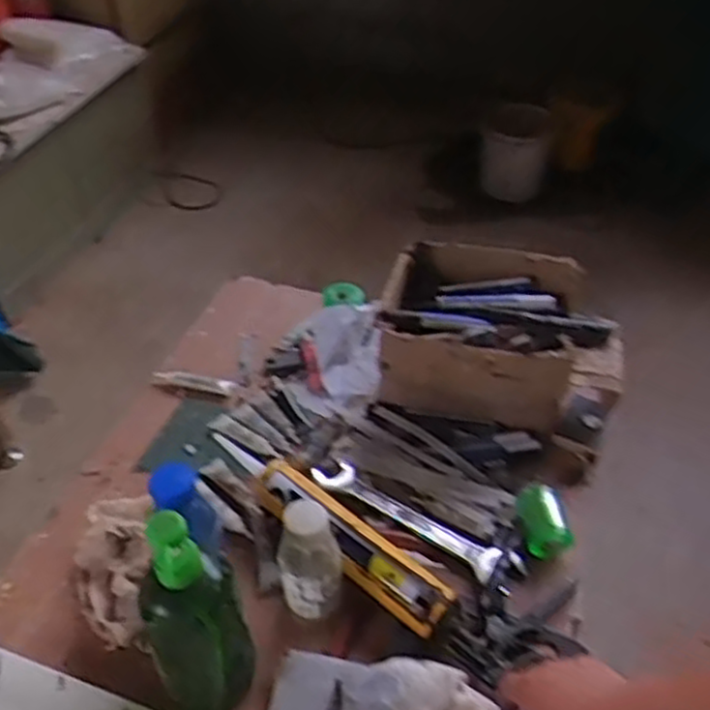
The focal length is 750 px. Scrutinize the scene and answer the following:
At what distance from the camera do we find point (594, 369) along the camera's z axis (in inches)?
37.21

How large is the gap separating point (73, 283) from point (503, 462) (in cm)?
184.5

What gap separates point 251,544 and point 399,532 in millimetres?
163

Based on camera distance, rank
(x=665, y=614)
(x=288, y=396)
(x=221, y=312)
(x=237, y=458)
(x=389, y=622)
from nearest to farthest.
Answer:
(x=389, y=622), (x=237, y=458), (x=288, y=396), (x=221, y=312), (x=665, y=614)

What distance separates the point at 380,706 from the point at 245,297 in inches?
26.19

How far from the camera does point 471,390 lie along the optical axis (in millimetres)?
893

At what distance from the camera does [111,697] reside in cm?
69.3

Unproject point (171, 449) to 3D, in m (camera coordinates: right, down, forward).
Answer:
(-0.228, 0.117, 0.932)

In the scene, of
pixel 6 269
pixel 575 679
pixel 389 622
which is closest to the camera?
pixel 575 679

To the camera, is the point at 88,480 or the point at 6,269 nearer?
the point at 88,480

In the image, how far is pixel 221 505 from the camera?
867mm

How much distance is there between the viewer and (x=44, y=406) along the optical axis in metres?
2.014

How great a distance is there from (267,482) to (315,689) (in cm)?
21.7

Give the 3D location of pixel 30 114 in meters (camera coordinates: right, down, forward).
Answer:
(-0.897, -0.665, 2.070)

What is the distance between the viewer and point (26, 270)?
2.236 meters

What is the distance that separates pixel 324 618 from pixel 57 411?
146.9cm

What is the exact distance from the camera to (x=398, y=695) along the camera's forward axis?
0.688 m

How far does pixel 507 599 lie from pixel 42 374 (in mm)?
1710

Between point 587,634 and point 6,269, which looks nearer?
point 587,634

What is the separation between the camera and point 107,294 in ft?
8.168

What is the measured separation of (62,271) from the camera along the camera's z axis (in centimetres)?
232.8

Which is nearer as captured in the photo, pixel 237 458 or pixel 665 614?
pixel 237 458

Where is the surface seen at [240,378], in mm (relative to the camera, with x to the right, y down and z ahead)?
(-158, 33, 1029)
